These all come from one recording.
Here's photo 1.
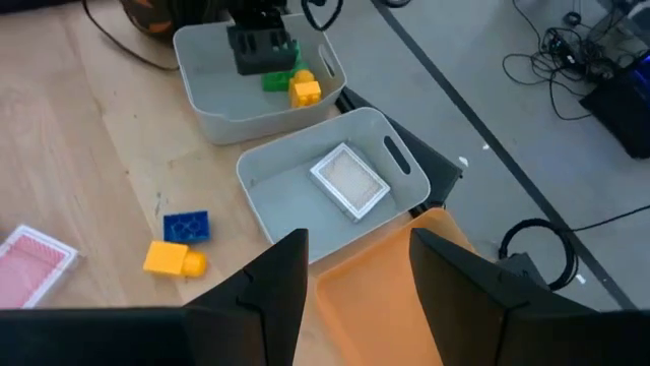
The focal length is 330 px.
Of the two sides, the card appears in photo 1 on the left.
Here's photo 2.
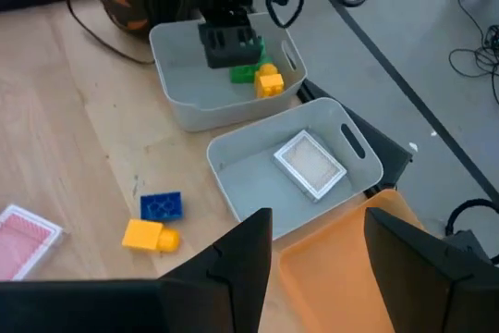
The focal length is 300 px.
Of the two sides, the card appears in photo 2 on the left.
